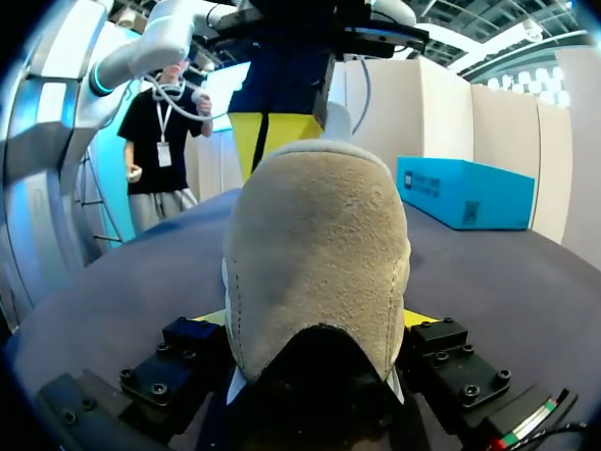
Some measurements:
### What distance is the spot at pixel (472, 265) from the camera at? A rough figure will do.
8 in.

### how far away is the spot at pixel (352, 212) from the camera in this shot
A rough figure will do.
3 in.

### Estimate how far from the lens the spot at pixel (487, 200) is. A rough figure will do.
13 in.

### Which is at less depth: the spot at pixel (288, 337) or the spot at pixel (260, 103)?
The spot at pixel (288, 337).

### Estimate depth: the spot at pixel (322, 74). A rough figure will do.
3 in.

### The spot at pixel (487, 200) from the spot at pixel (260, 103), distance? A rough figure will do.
18 in.

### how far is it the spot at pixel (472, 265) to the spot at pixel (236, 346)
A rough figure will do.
11 in.

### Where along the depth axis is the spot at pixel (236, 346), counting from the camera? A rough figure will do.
3 in.

